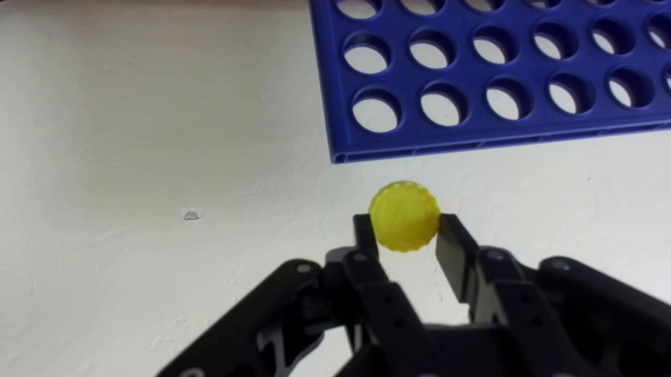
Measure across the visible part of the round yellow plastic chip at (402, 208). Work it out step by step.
Real span ≈ 3.2 cm
Edges: (395, 182), (415, 249)
Span in pixels = sqrt((415 - 395)^2 + (249 - 182)^2) = 70 px
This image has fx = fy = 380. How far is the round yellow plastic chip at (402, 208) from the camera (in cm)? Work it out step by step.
Depth = focal length * real span / span in pixels = 380 * 3.2 / 70 = 17.4 cm
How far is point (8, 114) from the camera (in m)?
0.347
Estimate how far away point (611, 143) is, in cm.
49.5
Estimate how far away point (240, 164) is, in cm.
38.0
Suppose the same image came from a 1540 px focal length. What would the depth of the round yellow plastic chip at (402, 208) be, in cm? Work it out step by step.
Depth = focal length * real span / span in pixels = 1540 * 3.2 / 70 = 70.4 cm
